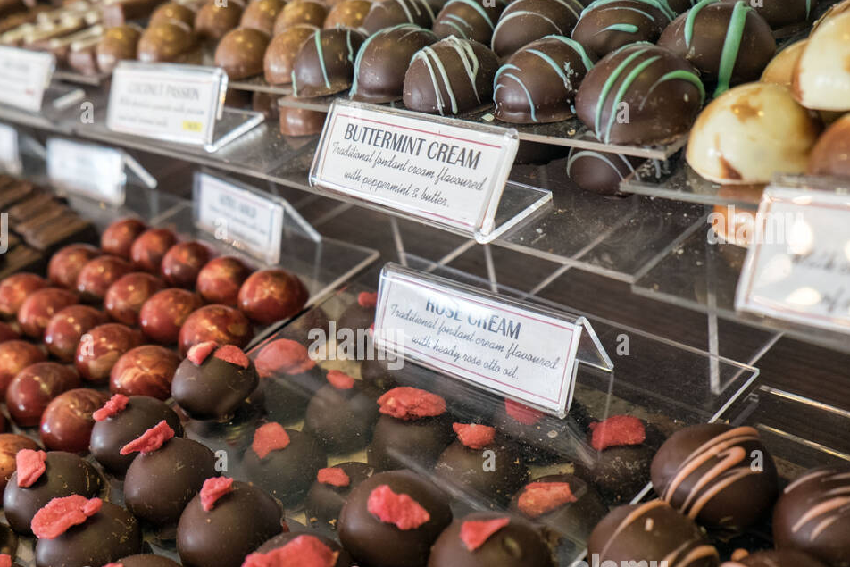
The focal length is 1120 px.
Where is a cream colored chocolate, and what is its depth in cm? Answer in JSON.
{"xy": [752, 135], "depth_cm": 25.6}
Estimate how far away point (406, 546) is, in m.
0.264
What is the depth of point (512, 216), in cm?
29.9
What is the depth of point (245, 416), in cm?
33.9
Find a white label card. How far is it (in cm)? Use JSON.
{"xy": [479, 338], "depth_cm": 31.5}
